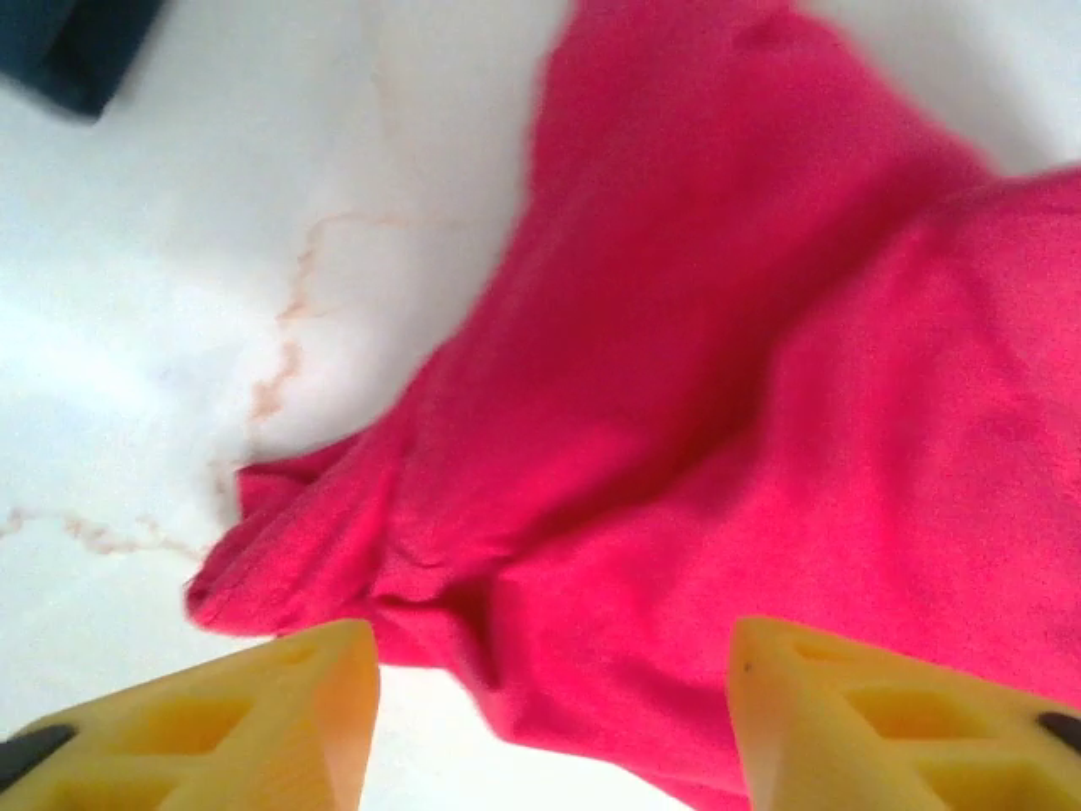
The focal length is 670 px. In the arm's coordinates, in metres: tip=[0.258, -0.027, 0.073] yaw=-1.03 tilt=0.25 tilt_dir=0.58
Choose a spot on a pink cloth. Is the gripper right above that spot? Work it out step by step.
Pink cloth: pixel (760, 372)
Going straight down, the gripper lands at: (553, 559)
Offset right in the image ≈ 0.038 m
Offset up in the image ≈ 0.034 m
Image right, in the arm's axes = (cos(yaw), sin(yaw)) = (cos(-1.03), sin(-1.03)) = (0.515, -0.857)
Image up, in the arm's axes = (-sin(yaw), cos(yaw)) = (0.857, 0.515)
Move = offset right * image right + offset up * image up = 0.038 * (0.515, -0.857) + 0.034 * (0.857, 0.515) = (0.049, -0.015) m
New position = tip + move = (0.258, -0.027) + (0.049, -0.015) = (0.307, -0.042) m
Length of the move = sqrt(0.049^2 + (-0.015)^2) = 0.051 m
Lined up (within 0.02 m)? 0.051 >= 0.02, so no
